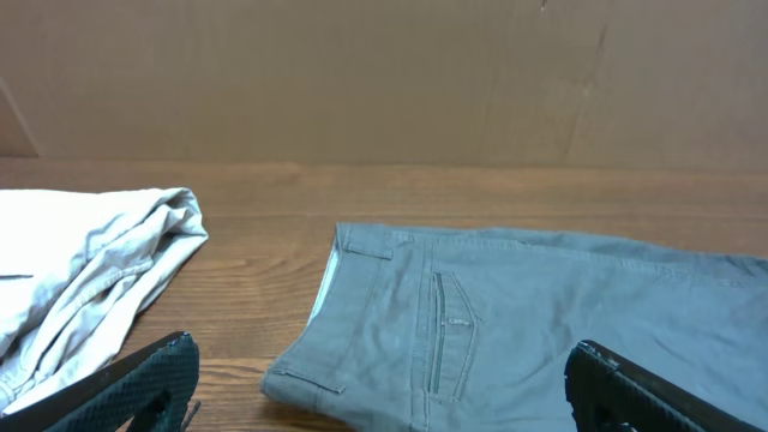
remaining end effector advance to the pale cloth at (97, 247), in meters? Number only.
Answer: 0.195
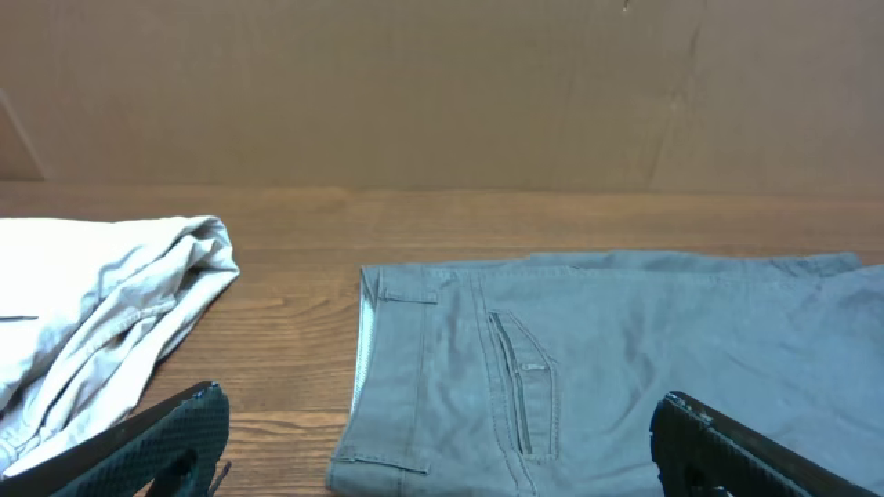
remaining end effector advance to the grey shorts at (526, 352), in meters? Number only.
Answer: 0.205
